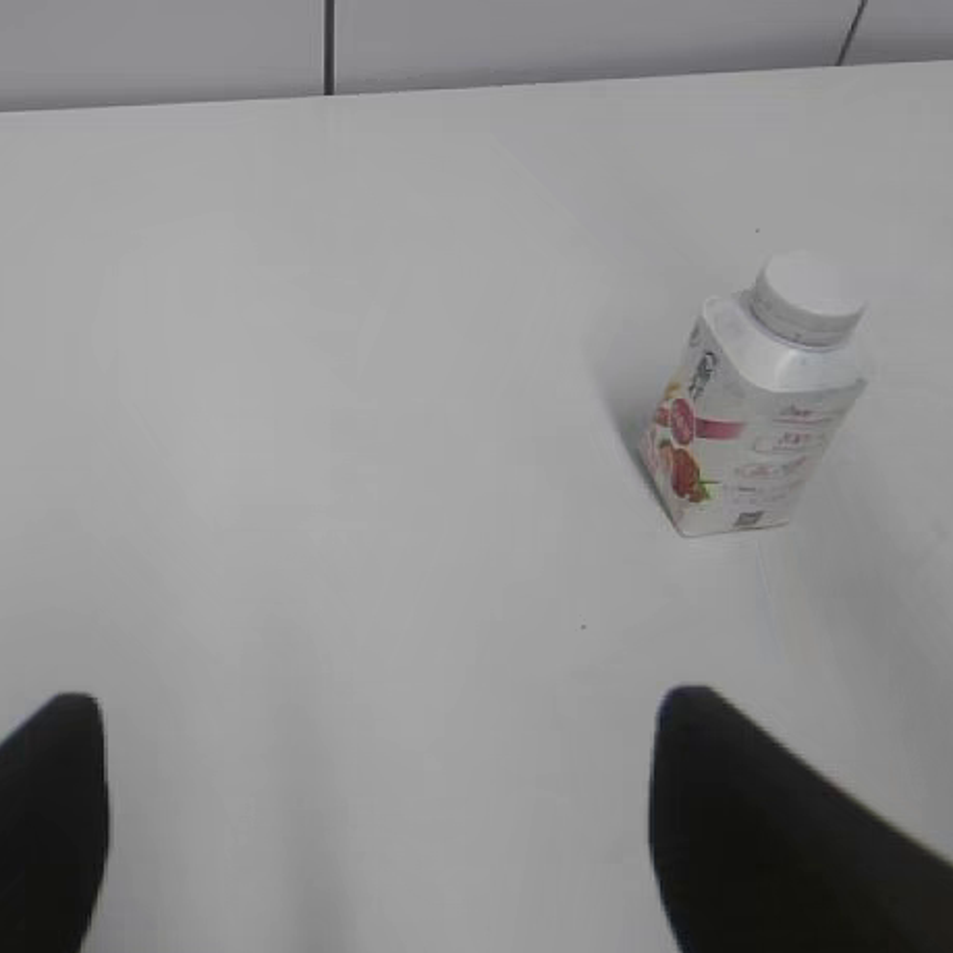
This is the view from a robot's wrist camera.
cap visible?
yes

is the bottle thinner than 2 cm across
no

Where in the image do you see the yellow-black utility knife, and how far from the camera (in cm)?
I'd need a view that shows the yellow-black utility knife, and this one doesn't.

